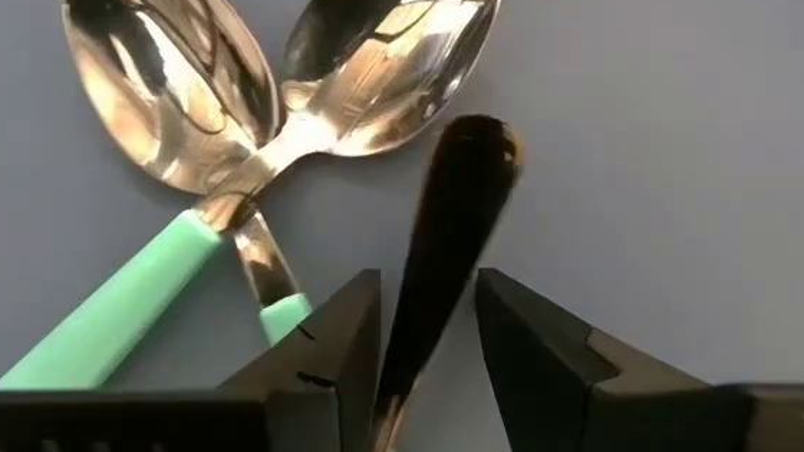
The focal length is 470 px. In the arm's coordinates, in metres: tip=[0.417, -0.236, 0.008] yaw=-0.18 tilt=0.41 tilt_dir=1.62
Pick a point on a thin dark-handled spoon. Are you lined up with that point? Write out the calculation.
Thin dark-handled spoon: at (475, 167)
Where the gripper would land: (441, 298)
Offset right in the picture ≈ 0.007 m
Offset up in the picture ≈ 0.029 m
Picture right, in the arm's axes = (cos(yaw), sin(yaw)) = (cos(-0.18), sin(-0.18)) = (0.984, -0.179)
Picture up, in the arm's axes = (-sin(yaw), cos(yaw)) = (0.179, 0.984)
Move = offset right * picture right + offset up * picture up = 0.007 * (0.984, -0.179) + 0.029 * (0.179, 0.984) = (0.012, 0.027) m
Target = tip + move = (0.417, -0.236) + (0.012, 0.027) = (0.429, -0.209) m
Length of the move = sqrt(0.012^2 + 0.027^2) = 0.030 m
Lined up (within 0.02 m)? 0.030 >= 0.02, so no
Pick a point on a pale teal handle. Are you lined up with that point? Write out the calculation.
Pale teal handle: at (73, 359)
Where the gripper would land: (441, 298)
Offset right in the picture ≈ -0.084 m
Offset up in the picture ≈ -0.014 m
Picture right, in the arm's axes = (cos(yaw), sin(yaw)) = (cos(-0.18), sin(-0.18)) = (0.984, -0.179)
Picture up, in the arm's axes = (-sin(yaw), cos(yaw)) = (0.179, 0.984)
Move = offset right * picture right + offset up * picture up = -0.084 * (0.984, -0.179) + (-0.014) * (0.179, 0.984) = (-0.085, 0.001) m
Target = tip + move = (0.417, -0.236) + (-0.085, 0.001) = (0.332, -0.235) m
Length of the move = sqrt((-0.085)^2 + 0.001^2) = 0.085 m
Lined up (within 0.02 m)? 0.085 >= 0.02, so no
